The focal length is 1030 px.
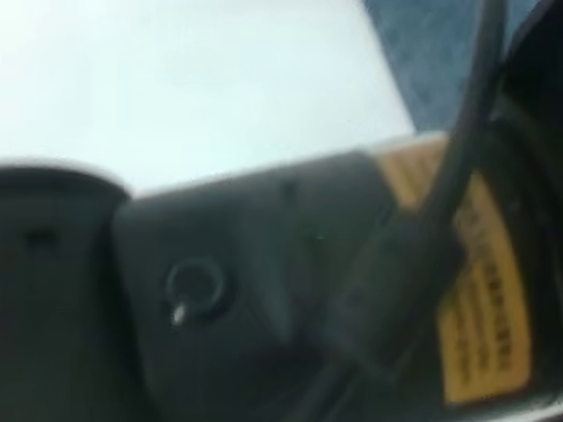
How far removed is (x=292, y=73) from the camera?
0.484m

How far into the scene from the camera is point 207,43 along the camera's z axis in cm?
54.7

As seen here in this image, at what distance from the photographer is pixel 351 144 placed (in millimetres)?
444

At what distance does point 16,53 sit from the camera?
2.533 ft

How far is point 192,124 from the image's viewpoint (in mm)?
553

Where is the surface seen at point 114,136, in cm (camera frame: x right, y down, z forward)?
(-10.2, -4.6, 62.8)

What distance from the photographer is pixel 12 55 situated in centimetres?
77.5

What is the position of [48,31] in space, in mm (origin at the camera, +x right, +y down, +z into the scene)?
(-164, -127, 722)

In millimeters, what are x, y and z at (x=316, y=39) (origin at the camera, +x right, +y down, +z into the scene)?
(16, -78, 471)

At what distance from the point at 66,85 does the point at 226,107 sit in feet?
0.671

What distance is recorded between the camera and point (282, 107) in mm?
488

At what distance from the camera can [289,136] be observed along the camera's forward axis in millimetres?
482

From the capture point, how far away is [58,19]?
710 mm
